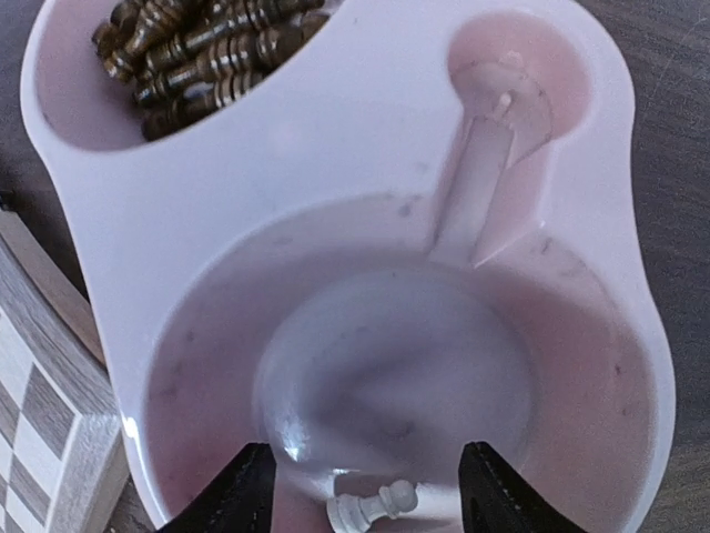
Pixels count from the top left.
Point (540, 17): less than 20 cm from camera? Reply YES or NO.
YES

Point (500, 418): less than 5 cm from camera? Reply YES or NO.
NO

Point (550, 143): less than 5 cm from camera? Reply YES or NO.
NO

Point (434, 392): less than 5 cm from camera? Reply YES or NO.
NO

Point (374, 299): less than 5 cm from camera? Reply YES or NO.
NO

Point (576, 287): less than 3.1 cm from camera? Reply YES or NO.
NO

